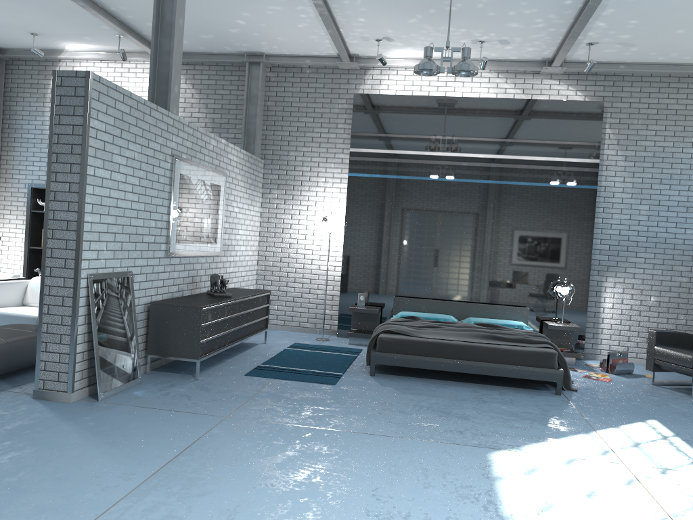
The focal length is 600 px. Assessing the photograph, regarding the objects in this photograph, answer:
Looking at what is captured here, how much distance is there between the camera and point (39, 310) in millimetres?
4568

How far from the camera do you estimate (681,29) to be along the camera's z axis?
6.71m

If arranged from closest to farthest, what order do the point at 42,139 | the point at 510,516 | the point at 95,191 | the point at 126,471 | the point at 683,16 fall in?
the point at 510,516, the point at 126,471, the point at 95,191, the point at 683,16, the point at 42,139

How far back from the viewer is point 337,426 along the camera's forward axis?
4.43m

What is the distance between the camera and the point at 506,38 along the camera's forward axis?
738cm

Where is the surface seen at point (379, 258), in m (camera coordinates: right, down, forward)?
(0.48, -0.01, 8.53)

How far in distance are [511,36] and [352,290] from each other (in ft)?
12.8

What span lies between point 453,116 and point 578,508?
20.0 ft

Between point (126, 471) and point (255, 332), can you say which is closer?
point (126, 471)

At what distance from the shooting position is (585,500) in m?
3.38

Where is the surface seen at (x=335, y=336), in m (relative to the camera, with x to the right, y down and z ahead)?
(-0.16, 1.11, 8.75)

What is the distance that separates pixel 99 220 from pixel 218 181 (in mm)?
2507

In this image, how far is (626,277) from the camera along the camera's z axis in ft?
26.8

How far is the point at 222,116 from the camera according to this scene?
355 inches

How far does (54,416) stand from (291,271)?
16.2ft

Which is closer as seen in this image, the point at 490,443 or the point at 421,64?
the point at 490,443

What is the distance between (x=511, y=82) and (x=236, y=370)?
5.45m

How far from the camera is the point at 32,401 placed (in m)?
4.50

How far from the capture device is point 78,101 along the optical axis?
450 cm

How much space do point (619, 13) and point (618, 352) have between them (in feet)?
12.9

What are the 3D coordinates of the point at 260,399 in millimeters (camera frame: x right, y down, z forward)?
(-723, 1165, 5027)

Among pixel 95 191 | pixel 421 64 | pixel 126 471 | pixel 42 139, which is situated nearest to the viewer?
pixel 126 471

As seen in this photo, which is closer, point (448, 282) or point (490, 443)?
point (490, 443)
